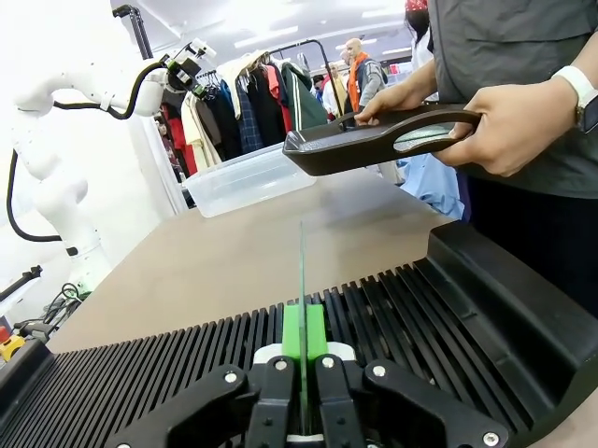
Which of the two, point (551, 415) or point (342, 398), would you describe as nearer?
point (342, 398)

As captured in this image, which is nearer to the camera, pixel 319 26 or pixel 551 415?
pixel 551 415

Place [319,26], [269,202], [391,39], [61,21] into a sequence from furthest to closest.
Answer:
[391,39]
[319,26]
[61,21]
[269,202]

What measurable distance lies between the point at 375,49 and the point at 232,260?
867.4cm

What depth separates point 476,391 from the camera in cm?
14.5

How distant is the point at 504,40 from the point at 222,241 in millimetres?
547

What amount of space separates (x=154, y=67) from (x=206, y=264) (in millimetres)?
619

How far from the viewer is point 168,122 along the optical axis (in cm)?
192.4

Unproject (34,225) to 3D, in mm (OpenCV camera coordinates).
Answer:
(-1436, -33, 1420)

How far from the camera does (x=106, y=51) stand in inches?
62.76

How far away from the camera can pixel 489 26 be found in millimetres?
353

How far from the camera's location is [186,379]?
0.729 feet

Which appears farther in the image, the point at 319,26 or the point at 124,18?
the point at 319,26

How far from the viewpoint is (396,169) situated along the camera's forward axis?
139.38 inches

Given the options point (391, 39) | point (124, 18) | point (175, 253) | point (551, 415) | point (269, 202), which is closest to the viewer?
point (551, 415)

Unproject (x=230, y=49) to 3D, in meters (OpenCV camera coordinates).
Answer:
(-1.161, -3.075, 5.014)

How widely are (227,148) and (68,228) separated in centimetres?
128.4

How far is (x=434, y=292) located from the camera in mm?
240

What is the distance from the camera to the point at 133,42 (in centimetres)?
202.7

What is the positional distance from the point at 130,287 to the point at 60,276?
1.29 m

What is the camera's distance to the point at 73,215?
0.81 meters

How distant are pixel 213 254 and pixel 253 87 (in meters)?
1.62

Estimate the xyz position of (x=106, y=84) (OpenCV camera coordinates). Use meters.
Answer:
(-0.568, -0.435, 0.813)
